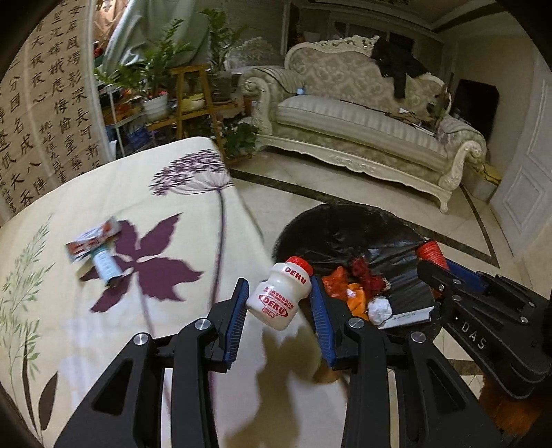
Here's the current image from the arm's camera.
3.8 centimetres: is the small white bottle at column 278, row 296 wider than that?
Nope
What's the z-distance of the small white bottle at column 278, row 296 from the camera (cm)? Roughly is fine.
10 centimetres
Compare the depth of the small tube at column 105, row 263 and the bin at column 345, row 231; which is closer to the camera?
The small tube
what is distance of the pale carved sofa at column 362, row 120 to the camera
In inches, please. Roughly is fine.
46 inches
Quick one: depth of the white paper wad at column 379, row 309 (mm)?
276 millimetres
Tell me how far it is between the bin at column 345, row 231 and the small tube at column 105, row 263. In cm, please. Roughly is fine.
37 centimetres
